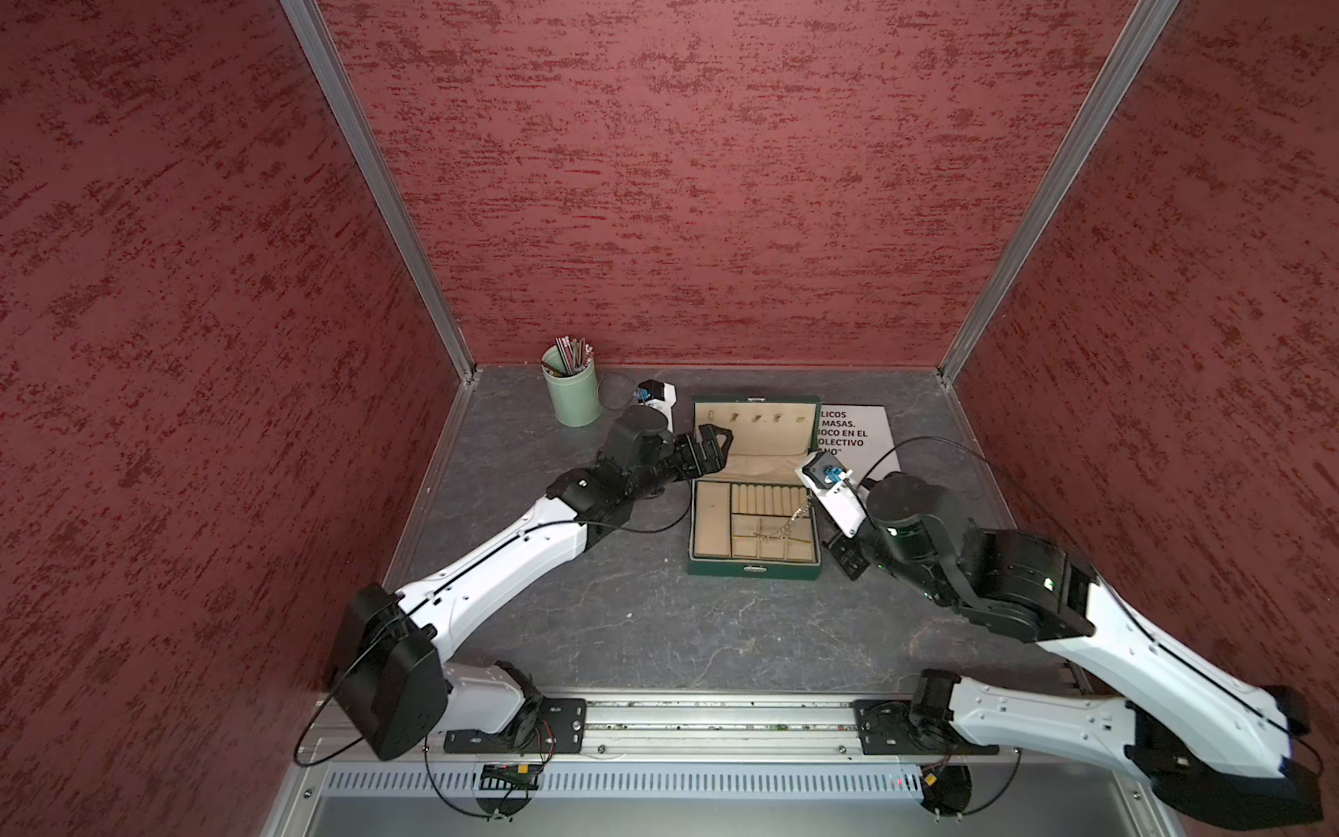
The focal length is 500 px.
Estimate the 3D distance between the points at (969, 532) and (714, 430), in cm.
34.0
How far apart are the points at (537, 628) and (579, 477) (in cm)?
40.8
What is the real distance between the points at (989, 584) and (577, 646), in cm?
64.2
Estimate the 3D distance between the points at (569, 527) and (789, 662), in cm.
49.9
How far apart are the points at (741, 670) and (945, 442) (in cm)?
66.0
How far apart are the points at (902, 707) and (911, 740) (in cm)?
4.4
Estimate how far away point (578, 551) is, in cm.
55.3
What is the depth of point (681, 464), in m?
0.691
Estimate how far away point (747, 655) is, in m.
0.823
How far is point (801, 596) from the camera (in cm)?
88.6
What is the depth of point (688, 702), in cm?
78.8
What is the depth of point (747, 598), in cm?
88.3
